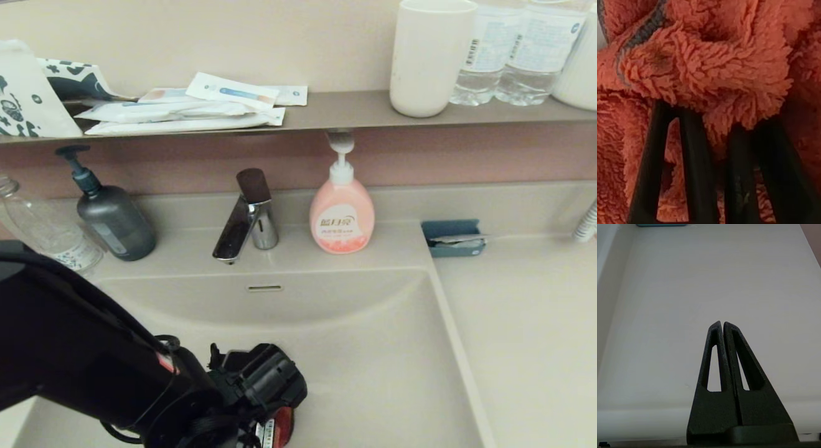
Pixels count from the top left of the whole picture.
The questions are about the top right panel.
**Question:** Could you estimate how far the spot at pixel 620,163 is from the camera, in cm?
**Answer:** 13.8 centimeters

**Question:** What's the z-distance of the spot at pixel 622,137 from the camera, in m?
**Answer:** 0.135 meters

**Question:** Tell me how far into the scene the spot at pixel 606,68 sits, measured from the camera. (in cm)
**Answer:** 13.3 centimeters

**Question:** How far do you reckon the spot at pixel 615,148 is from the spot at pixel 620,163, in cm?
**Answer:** 0.4 centimeters

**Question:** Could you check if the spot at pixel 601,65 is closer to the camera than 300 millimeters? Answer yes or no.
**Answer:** yes

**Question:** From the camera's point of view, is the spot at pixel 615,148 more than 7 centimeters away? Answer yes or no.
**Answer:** yes

